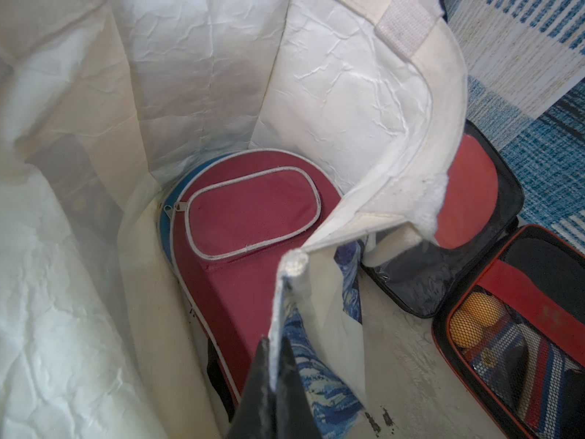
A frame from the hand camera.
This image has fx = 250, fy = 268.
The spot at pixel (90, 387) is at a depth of 94 mm.
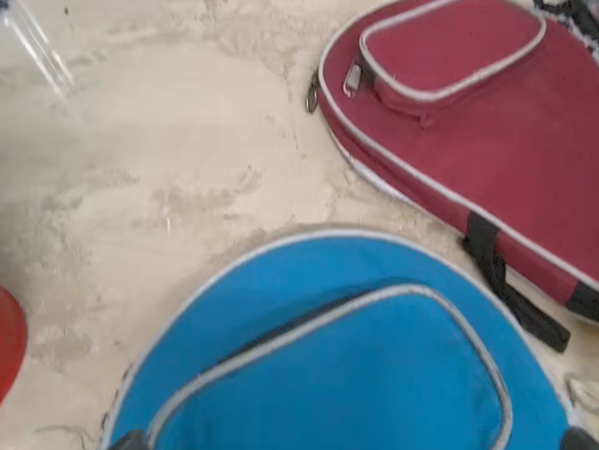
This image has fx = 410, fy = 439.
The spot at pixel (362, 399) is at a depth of 167 mm.
